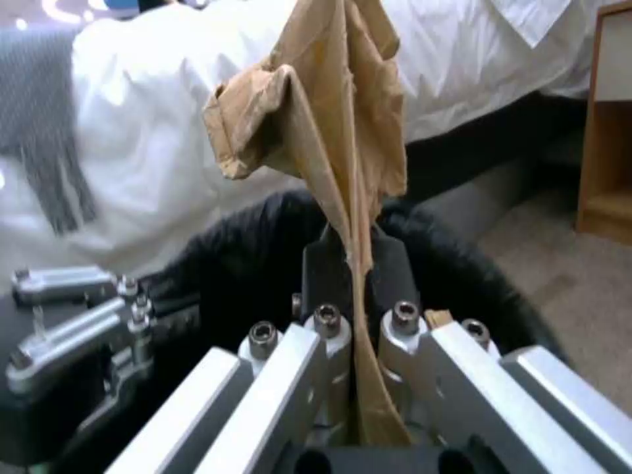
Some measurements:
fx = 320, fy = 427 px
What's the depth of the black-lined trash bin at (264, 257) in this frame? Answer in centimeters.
Its depth is about 20 cm.
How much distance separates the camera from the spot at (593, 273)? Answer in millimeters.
Approximately 740 mm.
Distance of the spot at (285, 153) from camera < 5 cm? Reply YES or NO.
NO
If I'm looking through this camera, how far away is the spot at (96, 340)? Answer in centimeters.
Somewhere near 15 cm.
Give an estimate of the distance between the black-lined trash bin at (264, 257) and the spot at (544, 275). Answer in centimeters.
About 82 cm apart.
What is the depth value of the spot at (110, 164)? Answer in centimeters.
The camera is 42 cm from the spot at (110, 164).
